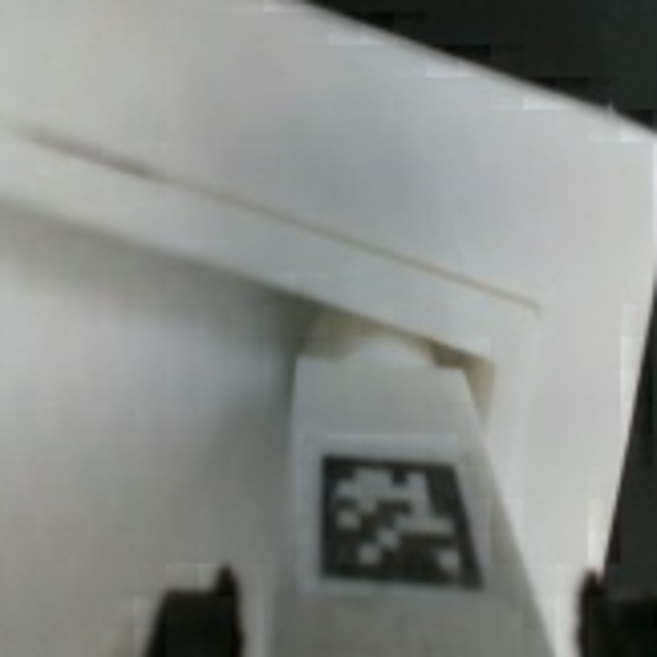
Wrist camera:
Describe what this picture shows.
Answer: A blurry close-up shows a white piece with a black-and-white coded tag near the corner of a larger white panel, with dark gripper tips at the bottom edge.
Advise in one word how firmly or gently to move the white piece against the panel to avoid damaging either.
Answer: Gently
Depth to the tabletop at (152, 338), please. Roughly is fine.
Answer: 0.14 m, roughly.
How far does the camera sit from the spot at (456, 391)? Roughly is fine.
Answer: It's 0.11 m away.
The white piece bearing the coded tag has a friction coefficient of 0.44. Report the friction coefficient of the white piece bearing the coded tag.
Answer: It is 0.44.
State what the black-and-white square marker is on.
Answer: The marker is on the white tapered piece between the dark gripper fingers.
